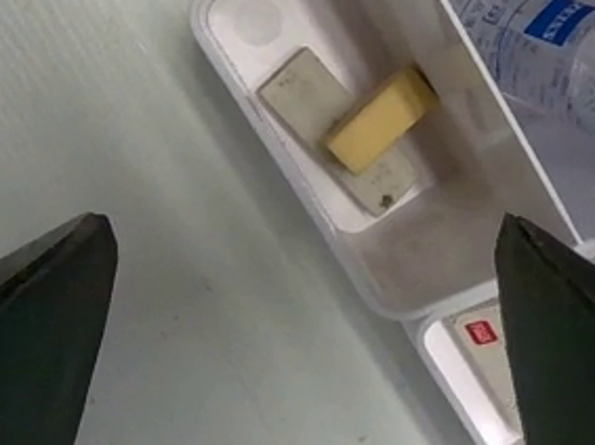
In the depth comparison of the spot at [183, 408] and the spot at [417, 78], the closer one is the spot at [417, 78].
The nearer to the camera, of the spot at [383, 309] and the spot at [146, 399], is the spot at [383, 309].
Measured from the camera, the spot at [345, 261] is 0.21 meters away.
